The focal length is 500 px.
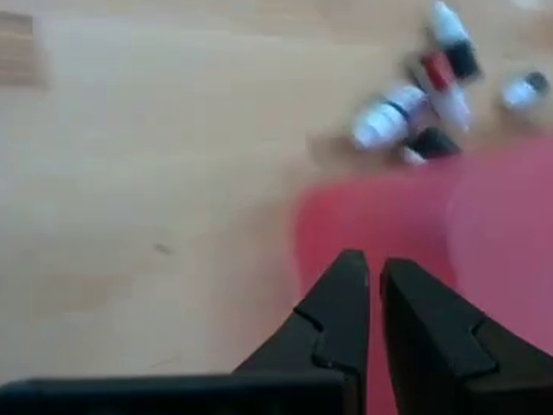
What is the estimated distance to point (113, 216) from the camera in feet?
0.523

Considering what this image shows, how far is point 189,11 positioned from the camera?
0.609 feet

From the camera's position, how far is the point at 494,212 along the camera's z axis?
0.489 ft

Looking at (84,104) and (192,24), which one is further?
(192,24)

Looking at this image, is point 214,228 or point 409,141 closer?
point 214,228

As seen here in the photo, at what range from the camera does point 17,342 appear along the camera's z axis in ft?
0.460

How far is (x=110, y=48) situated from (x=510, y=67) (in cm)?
26.8

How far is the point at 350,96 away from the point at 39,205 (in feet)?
0.451

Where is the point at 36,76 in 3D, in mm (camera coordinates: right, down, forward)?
(-69, -38, 153)

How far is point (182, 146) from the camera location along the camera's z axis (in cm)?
17.6

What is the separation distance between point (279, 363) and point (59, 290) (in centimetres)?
10.5

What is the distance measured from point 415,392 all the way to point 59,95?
5.20 inches

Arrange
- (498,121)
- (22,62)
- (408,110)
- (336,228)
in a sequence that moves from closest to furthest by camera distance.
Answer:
(22,62)
(336,228)
(408,110)
(498,121)

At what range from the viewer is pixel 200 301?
171 mm

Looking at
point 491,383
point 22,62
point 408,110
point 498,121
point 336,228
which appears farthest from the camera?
point 498,121

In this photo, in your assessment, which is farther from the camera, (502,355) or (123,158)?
(123,158)

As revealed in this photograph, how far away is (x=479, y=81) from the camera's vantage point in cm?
29.6

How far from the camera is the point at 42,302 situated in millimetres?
145

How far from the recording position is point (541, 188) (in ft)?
0.535

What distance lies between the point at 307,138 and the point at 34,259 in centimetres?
11.0

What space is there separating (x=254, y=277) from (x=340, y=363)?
0.124 meters

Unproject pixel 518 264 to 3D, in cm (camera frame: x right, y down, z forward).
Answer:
(7.7, 1.8, 15.3)

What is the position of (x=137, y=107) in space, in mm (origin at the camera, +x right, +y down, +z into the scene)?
(-45, -33, 169)
